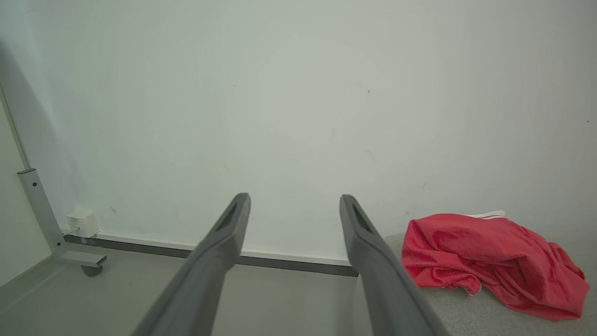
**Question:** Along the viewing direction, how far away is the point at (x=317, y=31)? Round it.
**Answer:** 54cm.

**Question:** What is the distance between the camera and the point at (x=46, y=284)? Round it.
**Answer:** 72cm.

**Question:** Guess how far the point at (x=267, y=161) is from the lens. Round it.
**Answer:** 68cm.

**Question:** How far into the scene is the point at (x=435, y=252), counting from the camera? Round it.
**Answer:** 31cm.

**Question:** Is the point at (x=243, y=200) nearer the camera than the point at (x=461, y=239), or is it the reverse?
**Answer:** The point at (x=243, y=200).

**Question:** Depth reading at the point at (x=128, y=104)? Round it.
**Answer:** 67cm.

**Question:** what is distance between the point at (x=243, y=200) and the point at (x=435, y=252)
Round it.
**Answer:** 31cm.

